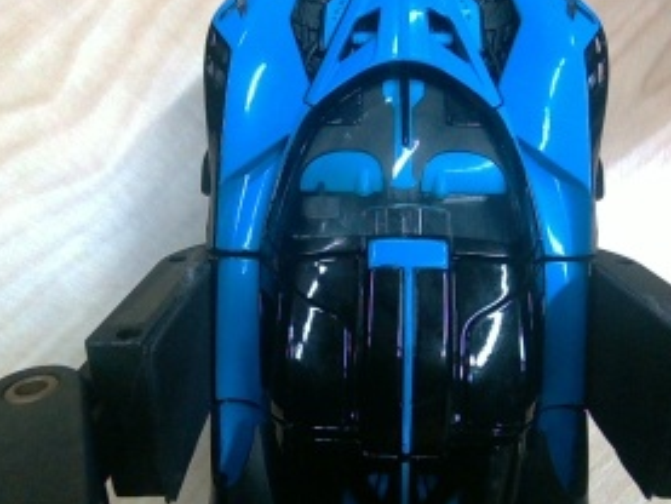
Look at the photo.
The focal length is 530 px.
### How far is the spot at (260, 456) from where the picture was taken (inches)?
Looks like 3.0 inches.

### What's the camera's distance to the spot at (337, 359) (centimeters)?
Roughly 7.4 centimeters from the viewpoint.

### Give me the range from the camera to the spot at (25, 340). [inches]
5.7 inches.

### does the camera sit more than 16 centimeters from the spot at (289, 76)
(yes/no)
no

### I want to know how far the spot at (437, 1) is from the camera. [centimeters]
7.9 centimeters or so.

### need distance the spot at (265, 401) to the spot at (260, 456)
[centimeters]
My estimate is 0.8 centimeters.

